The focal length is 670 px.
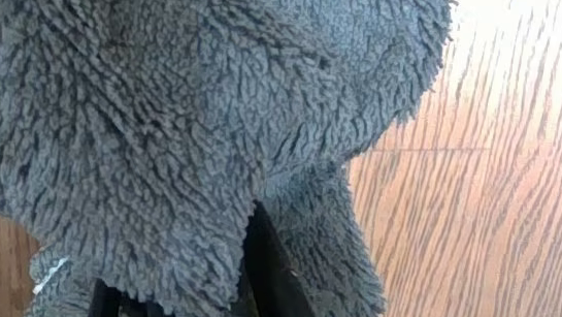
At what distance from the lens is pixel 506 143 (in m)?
0.541

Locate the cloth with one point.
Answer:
[141, 85]

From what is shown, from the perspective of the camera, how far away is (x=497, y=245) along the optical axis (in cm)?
56.5

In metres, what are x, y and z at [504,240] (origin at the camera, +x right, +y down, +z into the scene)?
(0.171, 0.066, 0.565)

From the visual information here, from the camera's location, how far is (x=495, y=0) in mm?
502

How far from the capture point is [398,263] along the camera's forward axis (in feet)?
1.796

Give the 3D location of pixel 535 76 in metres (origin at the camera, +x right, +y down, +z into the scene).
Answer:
(0.175, -0.055, 0.529)

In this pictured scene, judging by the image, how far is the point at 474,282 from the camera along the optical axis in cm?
57.0

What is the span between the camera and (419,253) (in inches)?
21.74

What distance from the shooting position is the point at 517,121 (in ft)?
1.763

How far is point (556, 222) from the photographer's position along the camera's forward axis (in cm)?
56.1
